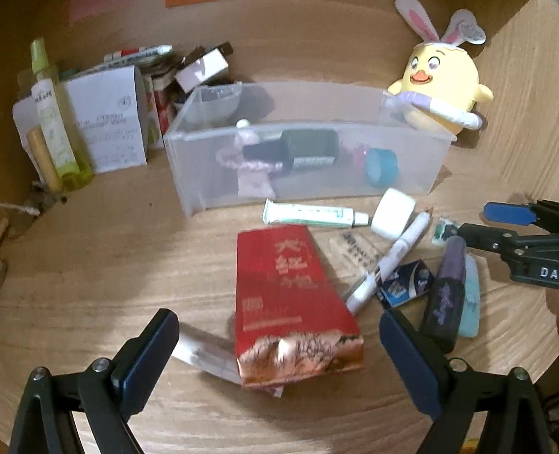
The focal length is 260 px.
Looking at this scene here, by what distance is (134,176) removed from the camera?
27.3cm

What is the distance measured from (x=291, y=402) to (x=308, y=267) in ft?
0.271

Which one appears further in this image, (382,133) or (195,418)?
(382,133)

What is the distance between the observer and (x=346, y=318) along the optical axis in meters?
0.108

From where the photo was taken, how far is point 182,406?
106 mm

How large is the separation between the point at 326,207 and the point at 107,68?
0.313 m

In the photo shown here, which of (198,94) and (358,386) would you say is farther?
(198,94)

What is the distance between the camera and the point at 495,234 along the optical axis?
137 mm

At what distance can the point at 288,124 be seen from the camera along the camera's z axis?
0.177 metres

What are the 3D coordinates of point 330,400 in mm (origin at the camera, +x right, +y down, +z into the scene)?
(27, 92, 112)

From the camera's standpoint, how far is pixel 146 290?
0.529ft

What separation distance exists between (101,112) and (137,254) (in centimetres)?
20.0

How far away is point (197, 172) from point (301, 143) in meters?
0.083

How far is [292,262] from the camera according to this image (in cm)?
16.4

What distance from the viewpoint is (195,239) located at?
197 millimetres

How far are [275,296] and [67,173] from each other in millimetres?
316

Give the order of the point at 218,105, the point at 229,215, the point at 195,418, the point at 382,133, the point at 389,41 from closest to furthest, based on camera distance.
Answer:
the point at 195,418
the point at 382,133
the point at 229,215
the point at 218,105
the point at 389,41

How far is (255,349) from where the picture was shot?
0.311 feet

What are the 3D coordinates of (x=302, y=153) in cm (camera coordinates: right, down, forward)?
(1.8, -5.8, 19.4)

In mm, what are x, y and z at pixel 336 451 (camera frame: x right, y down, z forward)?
(29, 113, 89)

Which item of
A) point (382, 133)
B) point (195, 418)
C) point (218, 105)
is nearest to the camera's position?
point (195, 418)

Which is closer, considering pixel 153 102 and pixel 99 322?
pixel 99 322

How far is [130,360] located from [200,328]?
80mm
